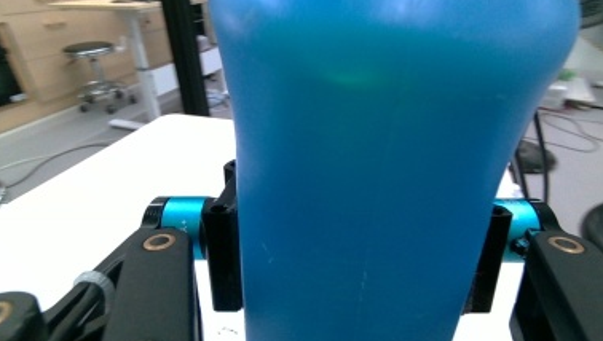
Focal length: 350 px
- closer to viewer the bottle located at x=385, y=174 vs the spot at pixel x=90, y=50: The bottle located at x=385, y=174.
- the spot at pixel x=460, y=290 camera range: 7 centimetres.
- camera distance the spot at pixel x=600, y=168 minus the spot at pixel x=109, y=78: -74 centimetres.
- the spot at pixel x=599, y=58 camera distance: 275 centimetres.
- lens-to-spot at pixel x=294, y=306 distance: 7 centimetres.
